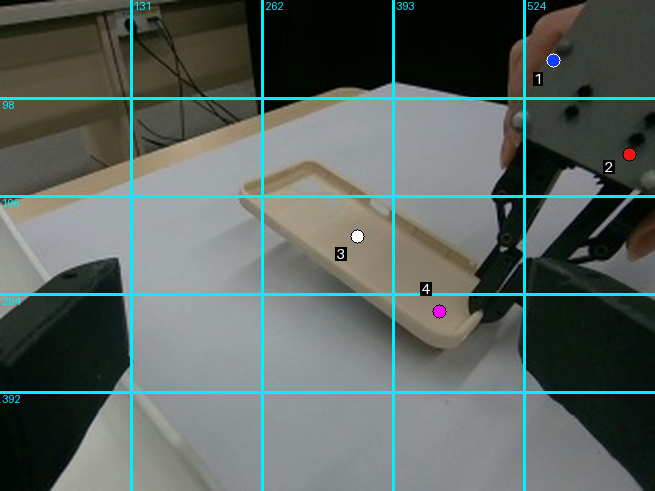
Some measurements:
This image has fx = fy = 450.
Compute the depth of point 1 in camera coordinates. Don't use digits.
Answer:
Seventeen centimetres.
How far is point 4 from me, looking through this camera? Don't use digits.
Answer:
Twenty-six centimetres.
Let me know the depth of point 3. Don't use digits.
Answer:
Thirty centimetres.
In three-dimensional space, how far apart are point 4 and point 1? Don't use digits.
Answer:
Fourteen centimetres.
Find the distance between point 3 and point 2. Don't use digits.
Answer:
Sixteen centimetres.
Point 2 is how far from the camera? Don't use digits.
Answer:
Sixteen centimetres.
